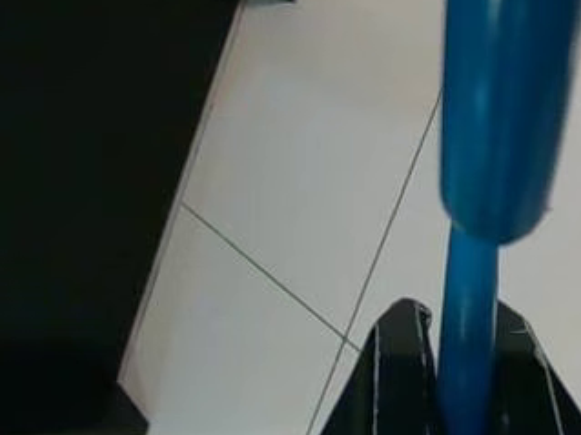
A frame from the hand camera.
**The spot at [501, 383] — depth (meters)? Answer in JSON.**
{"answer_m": 0.081}

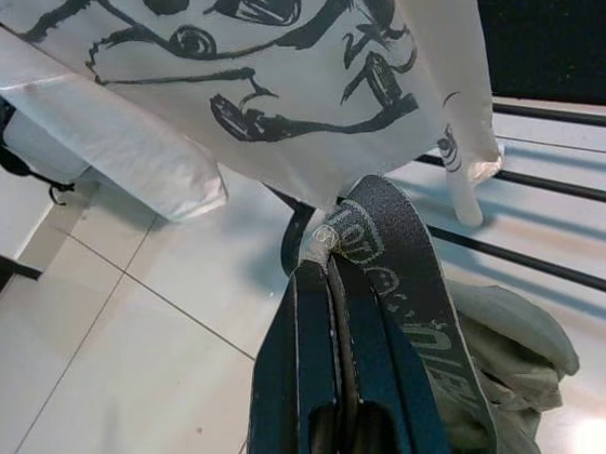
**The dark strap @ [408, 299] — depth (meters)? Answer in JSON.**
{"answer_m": 0.118}

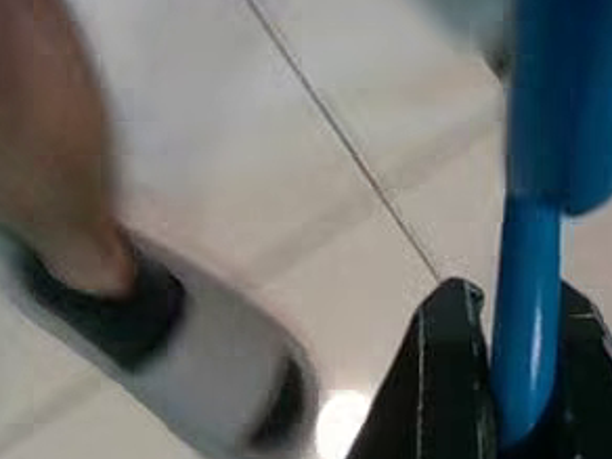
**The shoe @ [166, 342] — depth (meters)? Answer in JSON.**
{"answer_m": 0.628}

